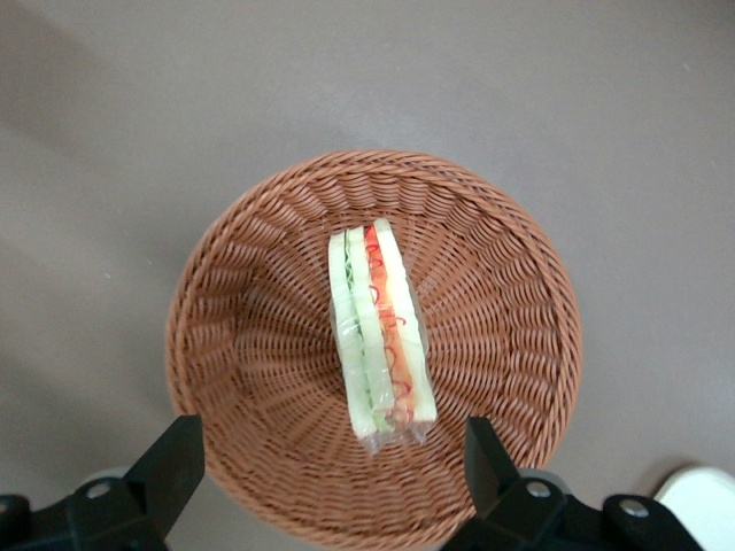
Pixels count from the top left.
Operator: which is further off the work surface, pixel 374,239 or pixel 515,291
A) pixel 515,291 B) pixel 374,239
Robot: B)
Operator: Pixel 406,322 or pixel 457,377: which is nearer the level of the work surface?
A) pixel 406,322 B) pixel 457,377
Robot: B)
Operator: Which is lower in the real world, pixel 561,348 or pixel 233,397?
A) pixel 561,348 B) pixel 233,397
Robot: B)
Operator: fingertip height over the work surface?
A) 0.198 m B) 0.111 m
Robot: A)
